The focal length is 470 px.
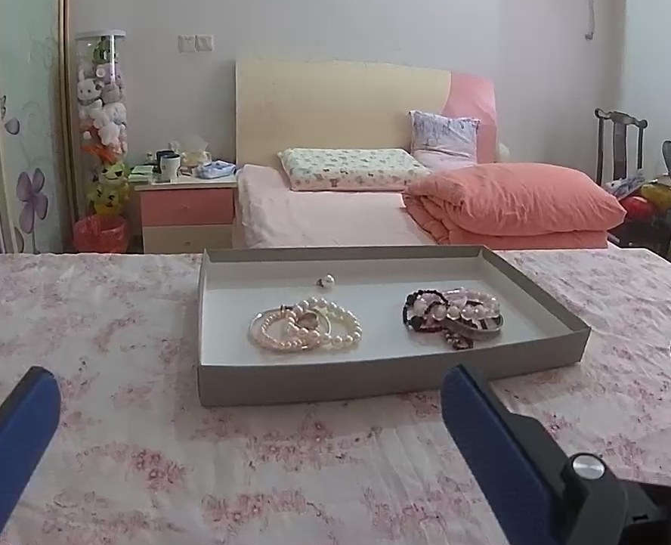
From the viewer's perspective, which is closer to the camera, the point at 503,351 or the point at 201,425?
the point at 201,425

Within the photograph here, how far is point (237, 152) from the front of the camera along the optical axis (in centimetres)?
223.0

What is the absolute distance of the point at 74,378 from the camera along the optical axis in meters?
0.298

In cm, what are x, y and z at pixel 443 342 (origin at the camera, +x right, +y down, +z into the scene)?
(9.6, 6.1, 39.6)

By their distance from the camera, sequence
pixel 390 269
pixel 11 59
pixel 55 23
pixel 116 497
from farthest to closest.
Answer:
pixel 55 23 > pixel 11 59 > pixel 390 269 > pixel 116 497

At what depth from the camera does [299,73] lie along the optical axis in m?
2.179

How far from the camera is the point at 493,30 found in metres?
2.399

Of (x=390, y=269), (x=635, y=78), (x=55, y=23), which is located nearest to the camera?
(x=390, y=269)

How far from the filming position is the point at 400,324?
1.377 feet

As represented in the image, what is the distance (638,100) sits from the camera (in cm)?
250.2

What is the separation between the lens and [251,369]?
0.287 meters

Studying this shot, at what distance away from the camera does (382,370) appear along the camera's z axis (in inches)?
12.29

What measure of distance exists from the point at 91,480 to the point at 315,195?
1.757m

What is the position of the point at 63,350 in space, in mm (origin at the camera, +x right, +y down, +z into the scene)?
(-218, 67, 327)

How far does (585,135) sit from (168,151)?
2.727 meters

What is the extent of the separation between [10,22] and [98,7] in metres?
0.723

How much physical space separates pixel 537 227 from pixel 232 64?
164.9 cm

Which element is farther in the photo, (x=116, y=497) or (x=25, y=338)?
(x=25, y=338)

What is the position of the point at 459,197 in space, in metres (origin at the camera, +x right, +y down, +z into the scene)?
(0.384, -0.221, 1.373)

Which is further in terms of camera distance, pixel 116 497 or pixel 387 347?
pixel 387 347

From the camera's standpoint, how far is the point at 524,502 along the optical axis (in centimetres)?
7.6

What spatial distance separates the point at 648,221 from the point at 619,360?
2.237 meters

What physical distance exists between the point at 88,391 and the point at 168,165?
6.293 feet
